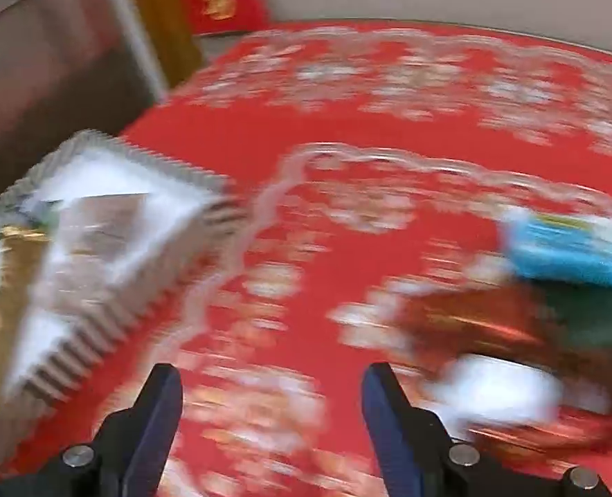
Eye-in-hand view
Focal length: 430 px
> Quick one: the point at [572, 434] or the point at [445, 75], which is farther out from the camera?
the point at [445, 75]
> The point at [447, 413] vs the point at [117, 167]: is the first one farther from the camera? Answer yes or no.
no
> Which is nearest the camera out of the point at [174, 305] and the point at [32, 195]?
the point at [174, 305]
> Check whether the distance from the camera to the point at [293, 410] exceeds 10 centimeters. Answer yes or no.
yes
> Could you work out the distance between the point at [32, 195] and the point at [293, 410]?
34 centimeters
